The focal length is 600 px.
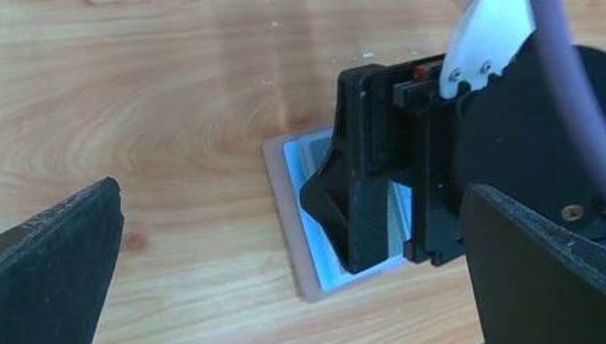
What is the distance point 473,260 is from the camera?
5.66 inches

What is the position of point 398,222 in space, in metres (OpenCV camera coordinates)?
(0.047, 0.025, 0.300)

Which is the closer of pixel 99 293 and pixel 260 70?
pixel 99 293

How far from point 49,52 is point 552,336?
30.3cm

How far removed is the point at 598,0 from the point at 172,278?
1.380 ft

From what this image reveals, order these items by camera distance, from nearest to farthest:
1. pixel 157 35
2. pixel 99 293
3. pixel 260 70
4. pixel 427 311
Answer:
pixel 99 293 → pixel 157 35 → pixel 260 70 → pixel 427 311

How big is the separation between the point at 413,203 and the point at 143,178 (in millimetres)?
158

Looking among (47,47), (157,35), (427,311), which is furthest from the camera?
(427,311)

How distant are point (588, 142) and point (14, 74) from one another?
0.940 feet

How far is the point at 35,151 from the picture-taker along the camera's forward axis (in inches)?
12.59

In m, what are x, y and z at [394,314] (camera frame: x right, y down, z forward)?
(0.060, 0.093, 0.403)

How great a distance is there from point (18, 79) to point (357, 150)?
0.622 feet

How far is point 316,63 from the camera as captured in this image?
392 mm

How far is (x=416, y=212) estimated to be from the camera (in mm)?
274

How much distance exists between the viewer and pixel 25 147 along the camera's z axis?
0.318m

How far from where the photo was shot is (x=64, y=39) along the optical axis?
329mm

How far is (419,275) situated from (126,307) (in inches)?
7.56

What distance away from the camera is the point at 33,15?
32.3 cm

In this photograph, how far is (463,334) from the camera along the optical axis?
0.424m

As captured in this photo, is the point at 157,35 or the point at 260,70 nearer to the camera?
the point at 157,35

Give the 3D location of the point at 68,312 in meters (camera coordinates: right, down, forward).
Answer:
(-0.045, 0.027, 0.117)

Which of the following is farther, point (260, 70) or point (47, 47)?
point (260, 70)

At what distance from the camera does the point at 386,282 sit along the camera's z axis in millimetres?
402
